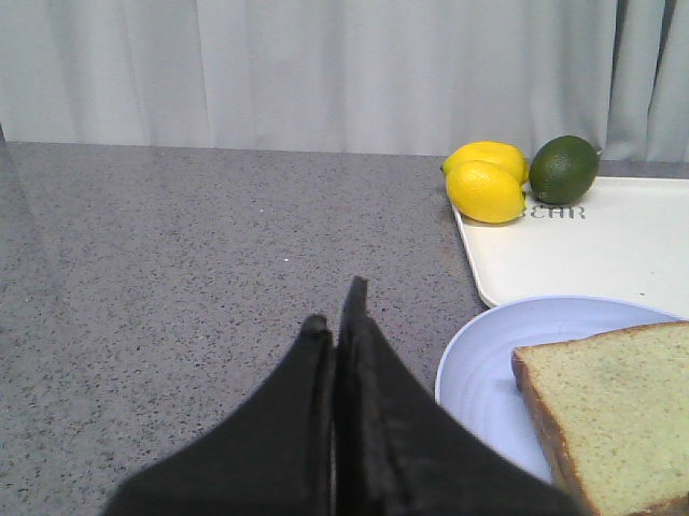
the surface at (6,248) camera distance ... 497 mm.
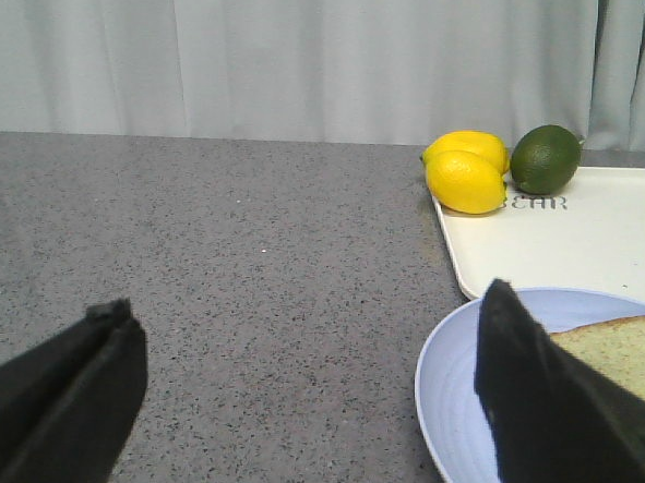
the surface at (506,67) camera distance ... 653 mm.
